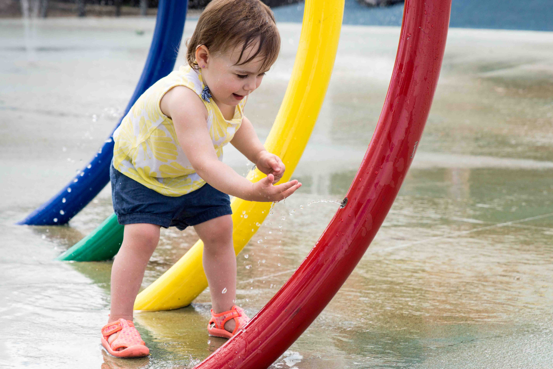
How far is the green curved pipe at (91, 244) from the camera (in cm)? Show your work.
Edge pixels: (57, 259), (114, 213)
Actual size ≈ 30.3 cm
Size in pixels = √((114 - 57)² + (259 - 213)²) = 73 px
Focal length ≈ 1250 px
Distance from the camera = focal length × actual size / size in pixels = 1250 × 30.3 / 73 = 518.8 cm
